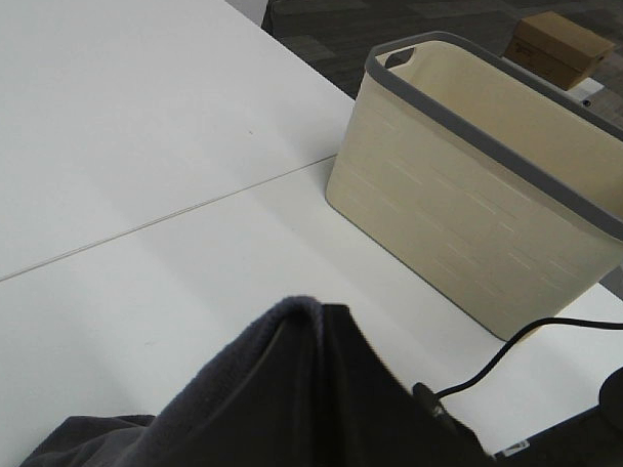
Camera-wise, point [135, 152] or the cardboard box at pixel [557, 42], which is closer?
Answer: Point [135, 152]
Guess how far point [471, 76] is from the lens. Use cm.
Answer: 73.1 centimetres
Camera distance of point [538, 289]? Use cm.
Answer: 54.5 centimetres
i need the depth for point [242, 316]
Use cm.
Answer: 51.5 centimetres
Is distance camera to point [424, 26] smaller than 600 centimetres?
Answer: Yes
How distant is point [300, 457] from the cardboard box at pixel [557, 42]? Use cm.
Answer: 216.0 centimetres
